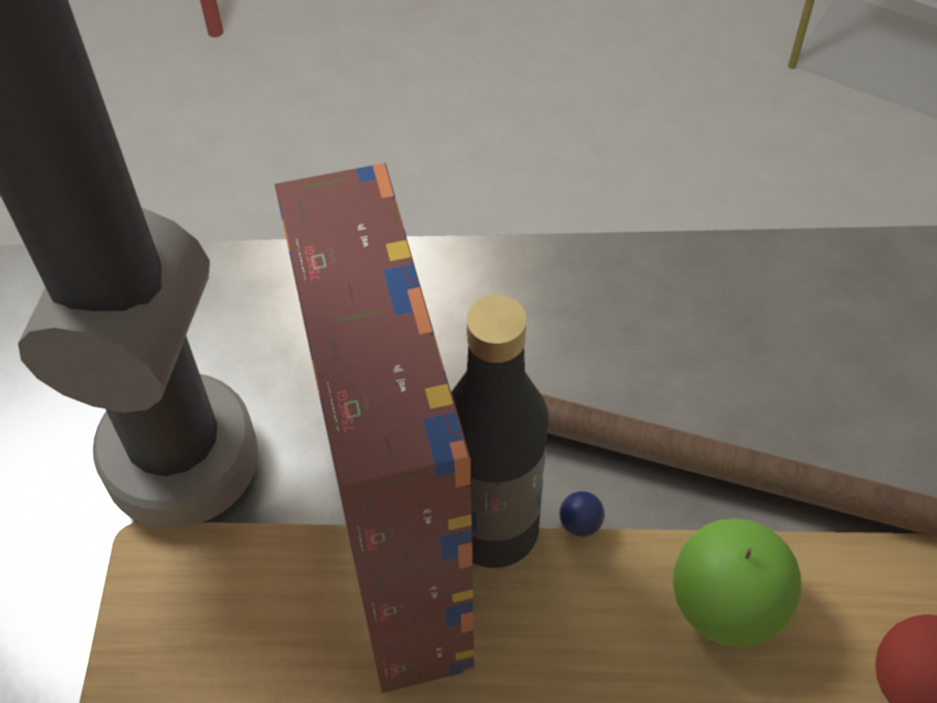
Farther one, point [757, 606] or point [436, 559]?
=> point [757, 606]
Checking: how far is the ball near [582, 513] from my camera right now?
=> approximately 76.7 cm
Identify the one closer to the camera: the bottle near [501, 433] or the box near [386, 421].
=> the box
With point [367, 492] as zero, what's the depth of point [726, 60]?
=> approximately 154.4 cm
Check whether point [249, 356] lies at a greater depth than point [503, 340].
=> yes
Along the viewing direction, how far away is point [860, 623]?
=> approximately 75.2 cm
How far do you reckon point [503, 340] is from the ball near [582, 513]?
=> approximately 21.0 cm
